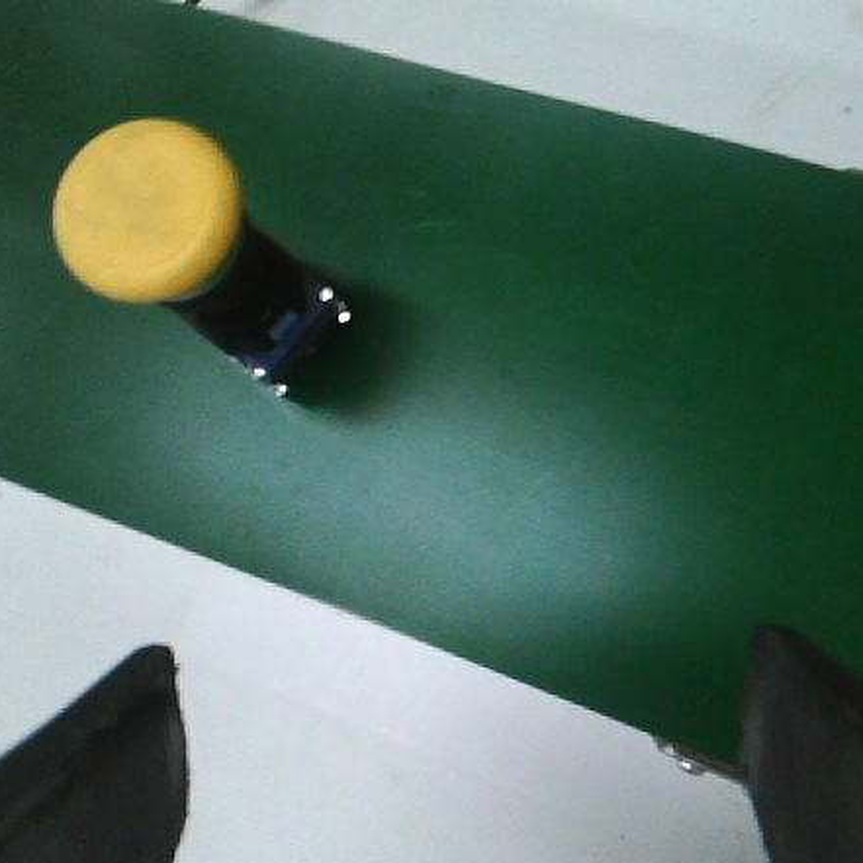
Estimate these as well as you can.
the yellow button at (145,204) measured width (meters):
0.033
